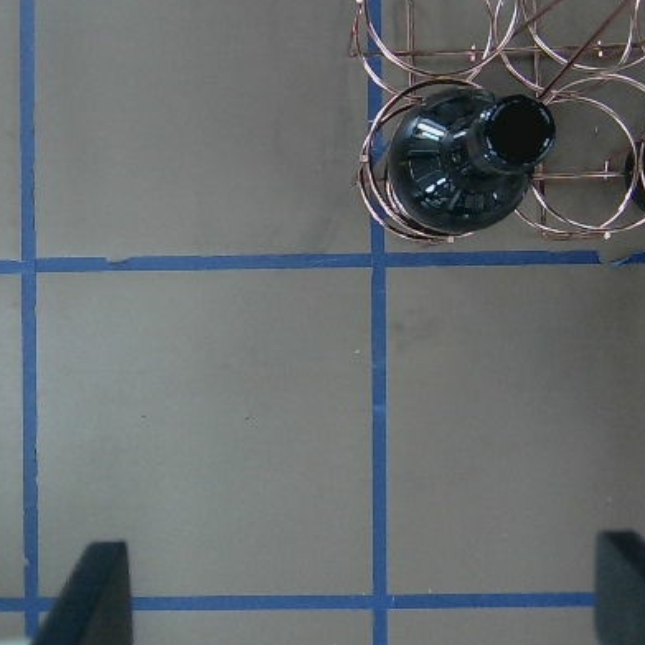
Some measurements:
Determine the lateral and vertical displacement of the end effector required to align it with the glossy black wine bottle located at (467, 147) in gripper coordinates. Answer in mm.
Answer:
56mm to the right; 95mm up.
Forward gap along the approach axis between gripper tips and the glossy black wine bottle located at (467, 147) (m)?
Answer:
0.165m.
